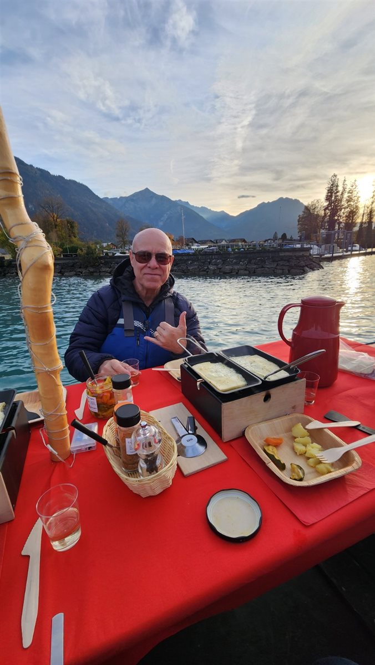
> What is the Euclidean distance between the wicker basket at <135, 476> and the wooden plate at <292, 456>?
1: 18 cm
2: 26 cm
2
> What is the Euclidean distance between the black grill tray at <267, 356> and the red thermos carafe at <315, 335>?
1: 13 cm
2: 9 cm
1
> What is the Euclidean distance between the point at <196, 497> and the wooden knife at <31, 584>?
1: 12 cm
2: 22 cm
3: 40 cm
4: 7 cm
2
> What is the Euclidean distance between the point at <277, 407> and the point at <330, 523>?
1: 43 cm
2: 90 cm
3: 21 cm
3
